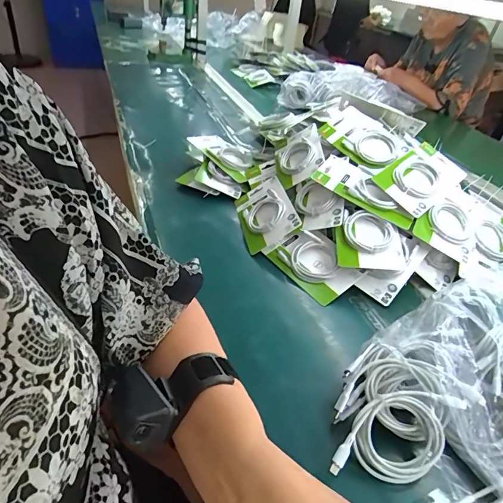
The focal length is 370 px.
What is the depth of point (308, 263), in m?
0.596
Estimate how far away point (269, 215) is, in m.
0.678
